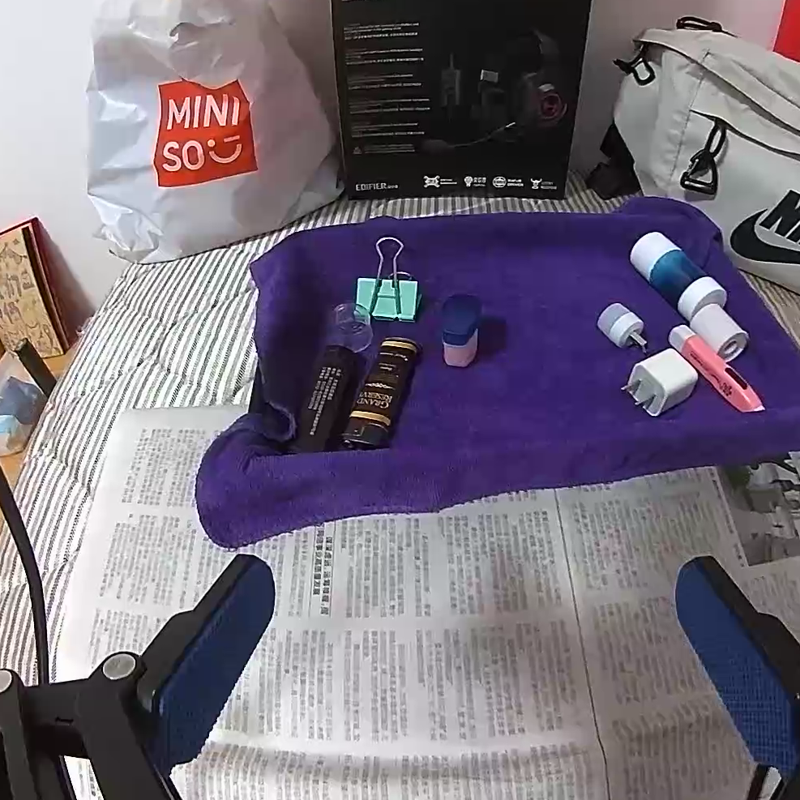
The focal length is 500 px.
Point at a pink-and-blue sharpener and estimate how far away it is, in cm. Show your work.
Location: (459, 334)
Edges: (457, 367), (463, 295)
Span in the image = √((463 − 457)² + (367 − 295)²) = 72 px
Physical span ≈ 4.2 cm
Distance from the camera = focal length × physical span ÷ span in the image = 500 × 4.2 ÷ 72 = 29.2 cm
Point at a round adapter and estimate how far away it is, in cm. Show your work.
Location: (620, 325)
Edges: (604, 309), (643, 347)
Span in the image = √((643 − 604)² + (347 − 309)²) = 54 px
Physical span ≈ 3.4 cm
Distance from the camera = focal length × physical span ÷ span in the image = 500 × 3.4 ÷ 54 = 31.5 cm
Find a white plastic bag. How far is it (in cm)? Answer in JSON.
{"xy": [190, 100], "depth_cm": 26.4}
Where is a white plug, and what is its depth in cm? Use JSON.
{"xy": [661, 384], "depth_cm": 26.1}
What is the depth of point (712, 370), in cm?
28.7
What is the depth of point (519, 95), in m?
0.36
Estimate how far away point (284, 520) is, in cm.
22.9
